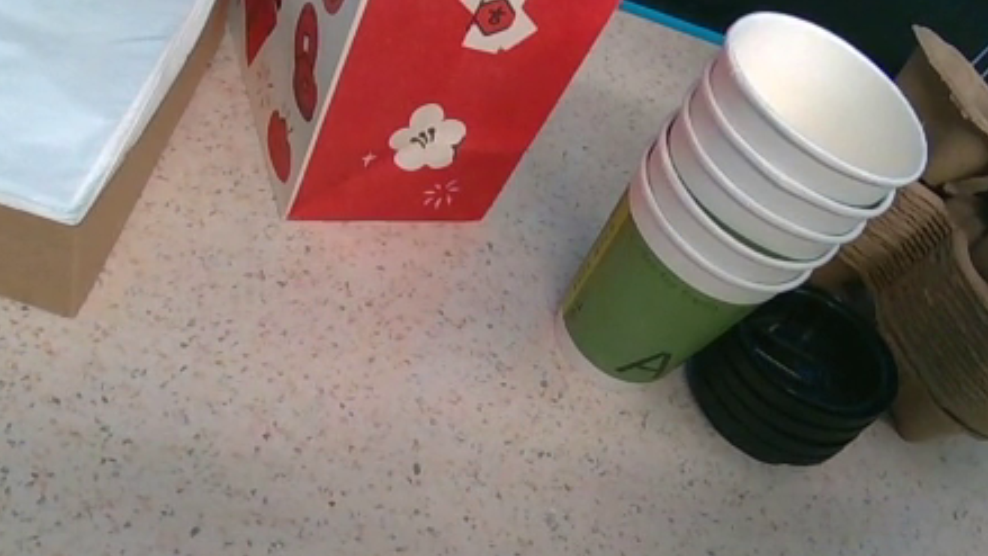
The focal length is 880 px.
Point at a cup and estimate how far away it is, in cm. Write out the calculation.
Location: (809, 102)
Endpoints: (719, 56), (924, 168)
Span in the image = sqrt((924 - 719)**2 + (168 - 56)**2) = 234 px
Actual span ~ 8.8 cm
Depth = focal length * actual span / span in the image = 880 * 8.8 / 234 = 33.1 cm
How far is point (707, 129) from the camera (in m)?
0.322
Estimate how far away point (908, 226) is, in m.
0.472
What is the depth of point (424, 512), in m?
0.363
